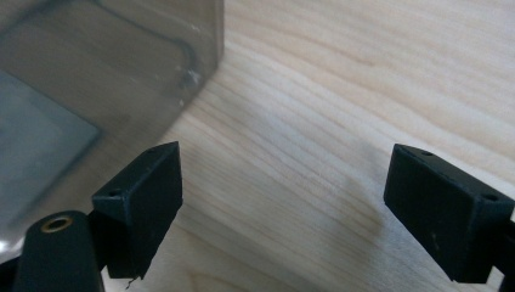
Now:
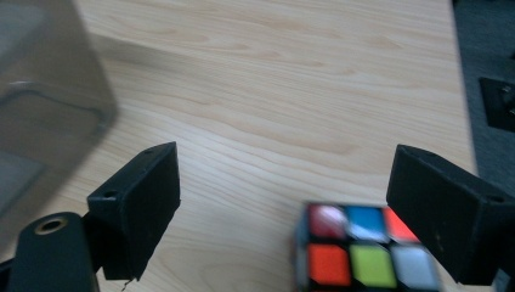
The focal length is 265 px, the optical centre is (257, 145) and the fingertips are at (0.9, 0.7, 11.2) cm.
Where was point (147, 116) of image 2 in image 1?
[265, 67]
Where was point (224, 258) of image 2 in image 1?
out of view
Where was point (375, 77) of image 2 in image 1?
out of view
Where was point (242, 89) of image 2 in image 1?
[426, 45]
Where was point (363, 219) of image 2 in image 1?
out of view
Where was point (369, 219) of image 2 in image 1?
out of view
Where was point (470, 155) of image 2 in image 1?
out of view
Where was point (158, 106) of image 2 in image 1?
[284, 53]
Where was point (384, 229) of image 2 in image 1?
out of view
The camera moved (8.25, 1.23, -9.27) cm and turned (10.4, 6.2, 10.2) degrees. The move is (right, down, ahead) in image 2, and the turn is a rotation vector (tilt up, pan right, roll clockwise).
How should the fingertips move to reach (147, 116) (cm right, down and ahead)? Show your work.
In image 1: (265, 67)
Lens distortion: small
Corrected for the turn = (265, 67) rotated by (-10.4, -6.2, -10.2) degrees = (227, 119)
Disparity in x = 227 - 147 = 80 px
Pixels from centre = 227 - 257 = -30 px
Depth = (focal length · move right - pixels from centre · move ahead) / disparity = (265 · 8.25 - (-30) · (-9.27)) / 80 = (2186.25 - 278.1) / 80 = 1908.15 / 80 = 23.9 cm
Right of the camera = (x - centre x) · depth / focal length = (147 - 257) · 23.9 / 265 = -9.9 cm
Down from the camera = (y - centre y) · depth / focal length = (116 - 145) · 23.9 / 265 = -2.6 cm
Offset = (right, down, depth) - fingertips = (-9.9, -2.6, 23.9) - (0.9, 0.7, 11.2) = (-10.8, -3.3, 12.7) cm
Would closing now pinch that exact spot? no
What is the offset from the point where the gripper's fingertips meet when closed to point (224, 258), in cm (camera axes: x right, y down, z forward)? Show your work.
In image 1: out of view, so can't triangulate
Depth by eye ≈ 16.7 cm
Right of the camera = (x - centre x) · depth / focal length = (224 - 257) · 16.7 / 265 = -2.1 cm
Down from the camera = (y - centre y) · depth / focal length = (258 - 145) · 16.7 / 265 = 7.1 cm
Offset = (right, down, depth) - fingertips = (-2.1, 7.1, 16.7) - (0.9, 0.7, 11.2) = (-3.0, 6.4, 5.5) cm
Would closing now pinch that exact spot? no
